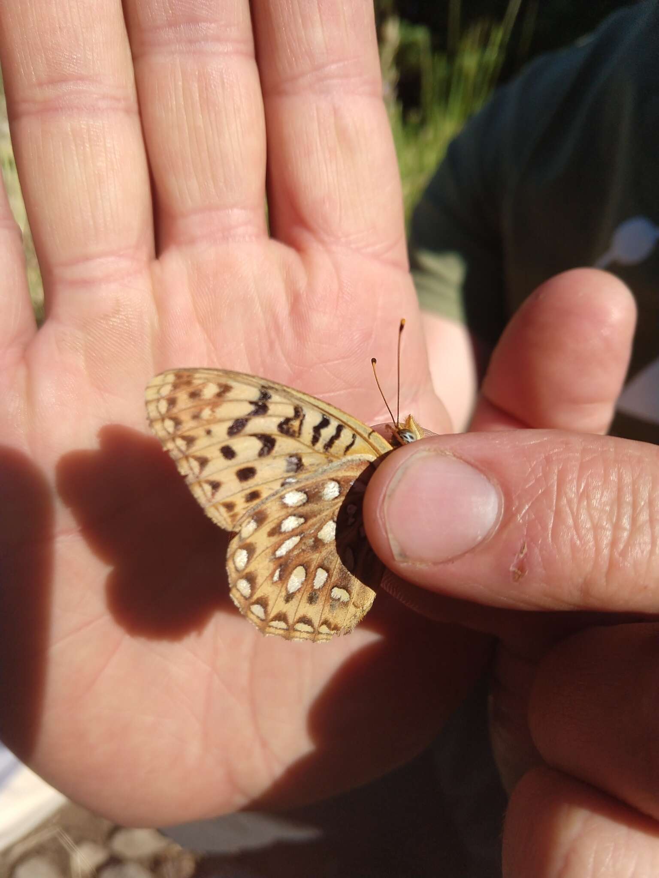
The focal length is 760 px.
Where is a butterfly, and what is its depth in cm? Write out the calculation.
Pixel: (278, 492)
Endpoints: (207, 369), (354, 624)
Size in the image = √((354 − 207)² + (624 − 369)²) = 294 px
Actual size ≈ 3.9 cm
Depth = focal length × actual size / size in the image = 760 × 3.9 / 294 = 10.1 cm
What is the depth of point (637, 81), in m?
0.149
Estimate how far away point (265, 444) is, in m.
0.100
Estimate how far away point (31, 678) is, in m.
0.113
